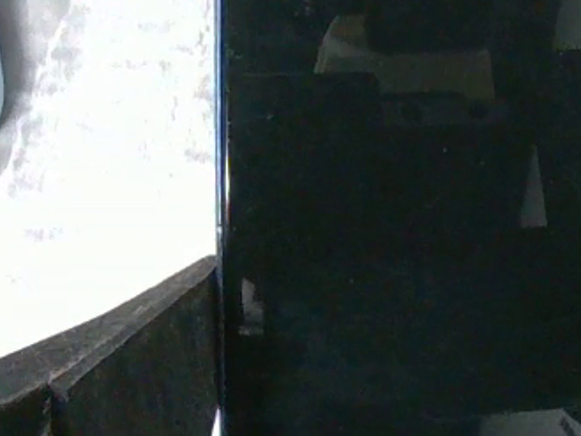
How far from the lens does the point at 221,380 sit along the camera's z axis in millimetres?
146

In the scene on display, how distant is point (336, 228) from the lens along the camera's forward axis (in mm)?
136

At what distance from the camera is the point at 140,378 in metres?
0.11

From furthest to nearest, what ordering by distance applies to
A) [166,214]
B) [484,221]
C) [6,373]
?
1. [166,214]
2. [484,221]
3. [6,373]

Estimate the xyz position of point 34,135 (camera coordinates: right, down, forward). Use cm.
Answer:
(-5.0, -1.7, 16.9)

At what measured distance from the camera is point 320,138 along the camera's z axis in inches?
5.25

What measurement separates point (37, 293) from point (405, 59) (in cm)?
9.6

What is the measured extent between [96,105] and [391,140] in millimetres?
65

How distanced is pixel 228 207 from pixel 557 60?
0.205ft

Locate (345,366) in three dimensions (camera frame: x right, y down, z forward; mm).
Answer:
(10, 27, 141)

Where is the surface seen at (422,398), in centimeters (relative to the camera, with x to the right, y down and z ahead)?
(2.4, 3.3, 14.0)

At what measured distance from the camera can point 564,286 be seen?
13.3 cm

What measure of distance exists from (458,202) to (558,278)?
23 mm

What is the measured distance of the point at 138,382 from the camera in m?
0.11

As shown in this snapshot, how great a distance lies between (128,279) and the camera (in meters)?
0.17

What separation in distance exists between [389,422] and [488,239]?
0.128ft

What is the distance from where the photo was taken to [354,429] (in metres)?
0.14

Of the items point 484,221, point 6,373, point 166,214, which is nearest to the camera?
point 6,373

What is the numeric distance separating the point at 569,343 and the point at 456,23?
6.1cm

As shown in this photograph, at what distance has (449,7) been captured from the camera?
0.12 m

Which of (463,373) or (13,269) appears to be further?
(13,269)

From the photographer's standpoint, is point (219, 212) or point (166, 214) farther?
point (166, 214)

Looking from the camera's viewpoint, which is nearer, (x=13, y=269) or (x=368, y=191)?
(x=368, y=191)
